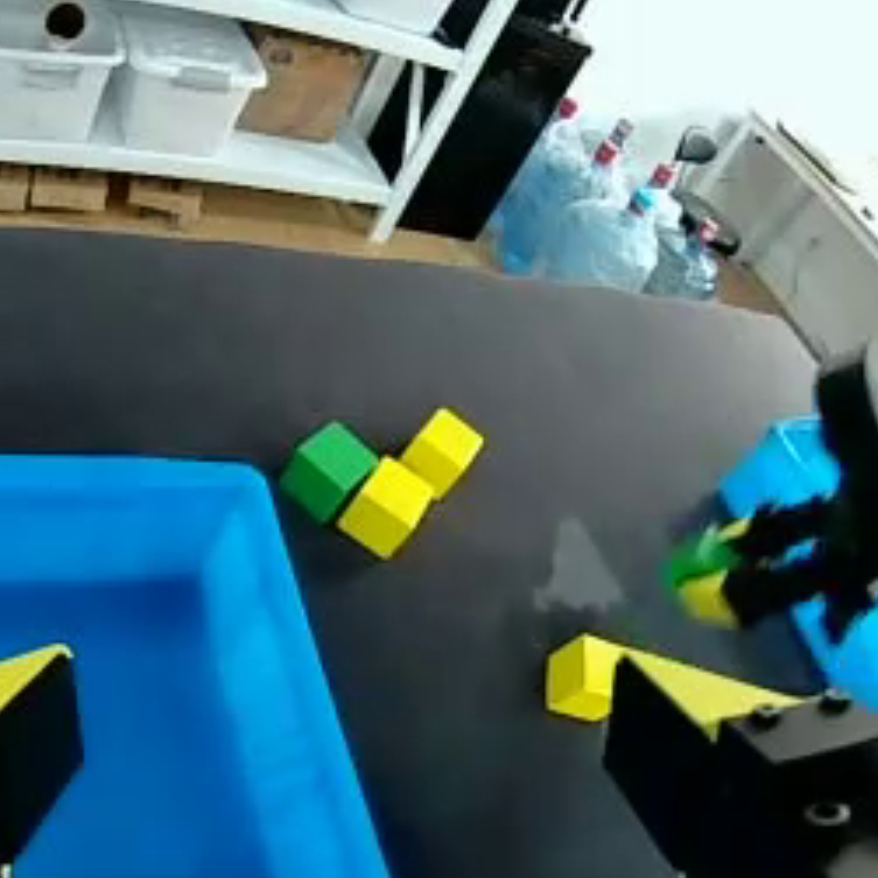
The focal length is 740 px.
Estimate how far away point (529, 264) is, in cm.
196.3
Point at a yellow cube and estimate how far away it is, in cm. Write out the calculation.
Position in the image: (390, 501)
Edges: (361, 544), (412, 473)
Apparent size = √((412 - 361)² + (544 - 473)²) = 87 px
Physical size ≈ 4.1 cm
Depth = focal length · physical size / apparent size = 740 · 4.1 / 87 = 34.9 cm
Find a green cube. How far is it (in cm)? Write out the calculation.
Position in the image: (334, 463)
Edges: (297, 502), (355, 437)
Apparent size = √((355 - 297)² + (502 - 437)²) = 87 px
Physical size ≈ 4.1 cm
Depth = focal length · physical size / apparent size = 740 · 4.1 / 87 = 34.9 cm
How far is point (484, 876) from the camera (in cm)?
25.4
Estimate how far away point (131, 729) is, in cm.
24.5
